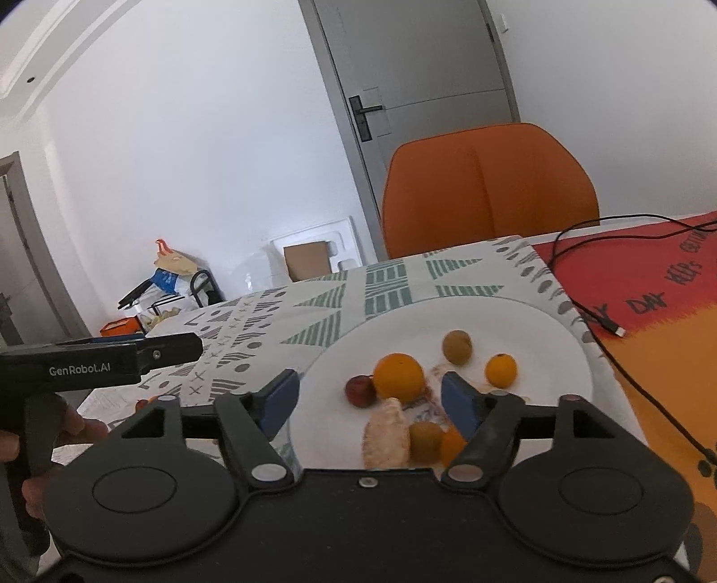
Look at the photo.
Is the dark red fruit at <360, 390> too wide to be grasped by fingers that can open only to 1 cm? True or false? True
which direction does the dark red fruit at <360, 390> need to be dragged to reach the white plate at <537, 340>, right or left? right
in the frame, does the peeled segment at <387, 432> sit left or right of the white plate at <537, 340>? left
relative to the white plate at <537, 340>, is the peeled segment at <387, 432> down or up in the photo down
